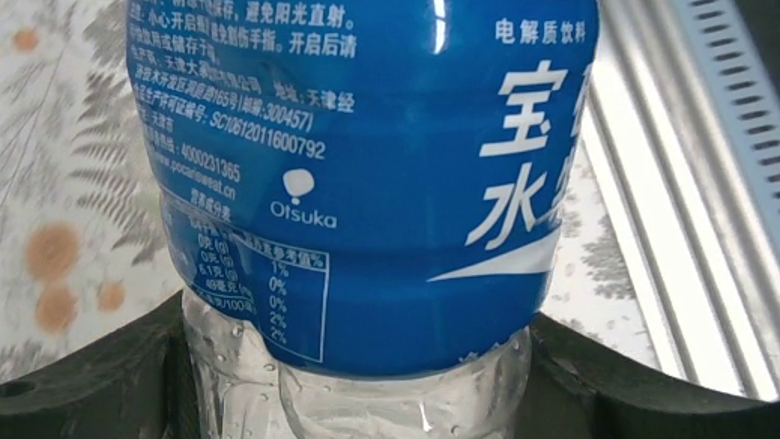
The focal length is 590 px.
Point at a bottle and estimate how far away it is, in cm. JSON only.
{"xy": [361, 24], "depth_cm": 5.5}
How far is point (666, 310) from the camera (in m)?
0.358
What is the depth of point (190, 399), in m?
0.107
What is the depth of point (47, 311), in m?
0.395
